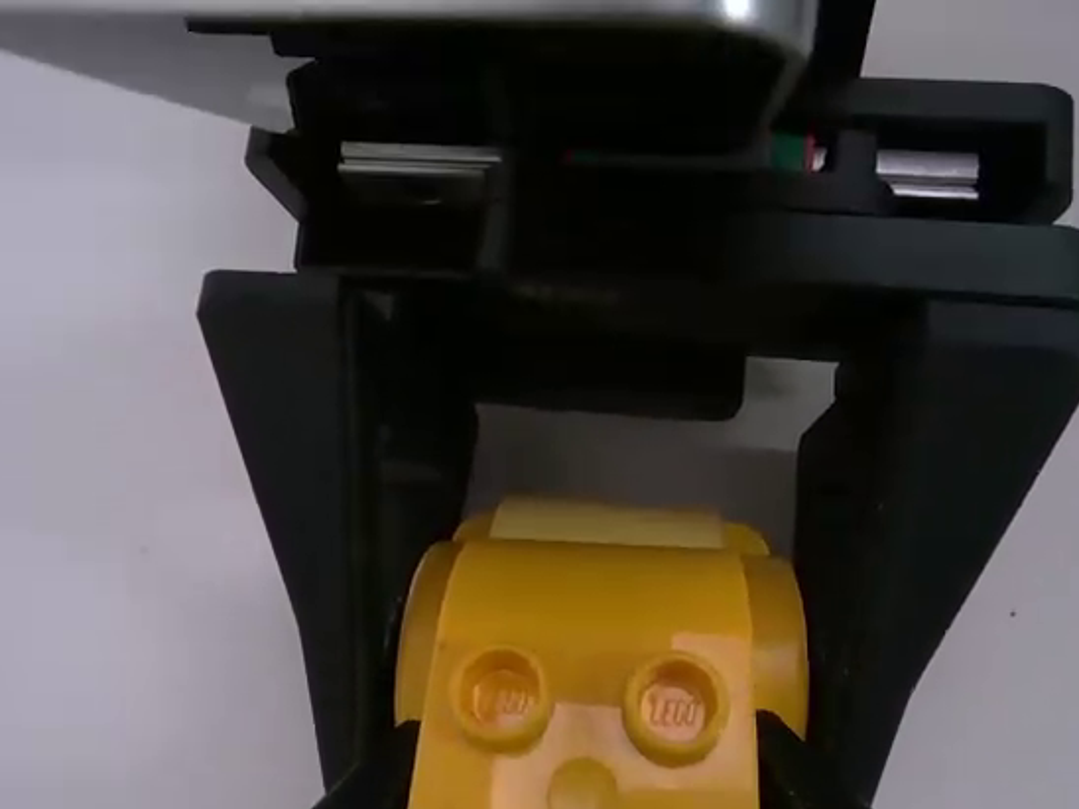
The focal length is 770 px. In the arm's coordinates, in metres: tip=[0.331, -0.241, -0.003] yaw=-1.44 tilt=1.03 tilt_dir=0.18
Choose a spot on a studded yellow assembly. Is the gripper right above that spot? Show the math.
Studded yellow assembly: at (587, 790)
Where the gripper would land: (587, 758)
Offset right in the image ≈ 0.001 m
Offset up in the image ≈ -0.007 m
Image right, in the arm's axes = (cos(yaw), sin(yaw)) = (cos(-1.44), sin(-1.44)) = (0.130, -0.991)
Image up, in the arm's axes = (-sin(yaw), cos(yaw)) = (0.991, 0.130)
Move = offset right × image right + offset up × image up = 0.001 × (0.130, -0.991) + (-0.007) × (0.991, 0.130) = (-0.007, -0.002) m
New position = tip + move = (0.331, -0.241) + (-0.007, -0.002) = (0.324, -0.243) m
Length of the move = √((-0.007)² + (-0.002)²) = 0.007 m
Lined up (within 0.02 m)? 0.007 < 0.02, so yes
